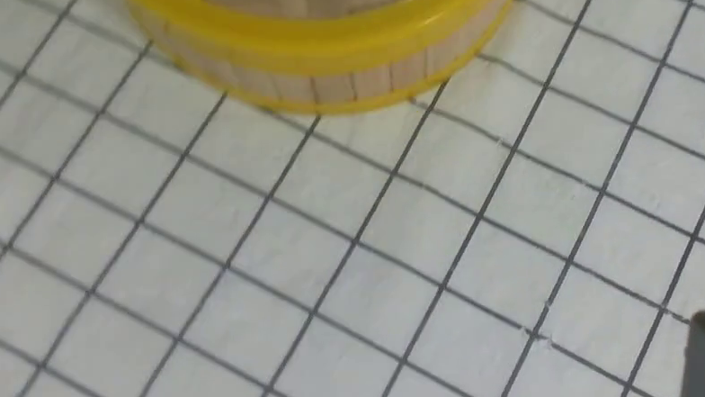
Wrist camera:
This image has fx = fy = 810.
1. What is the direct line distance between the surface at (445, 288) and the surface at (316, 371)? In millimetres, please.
about 74 millimetres
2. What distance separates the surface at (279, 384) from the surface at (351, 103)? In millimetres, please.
about 142 millimetres
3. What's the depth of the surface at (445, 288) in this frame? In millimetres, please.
about 401 millimetres
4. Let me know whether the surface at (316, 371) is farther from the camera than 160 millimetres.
yes
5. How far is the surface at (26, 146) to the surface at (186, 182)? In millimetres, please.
about 89 millimetres
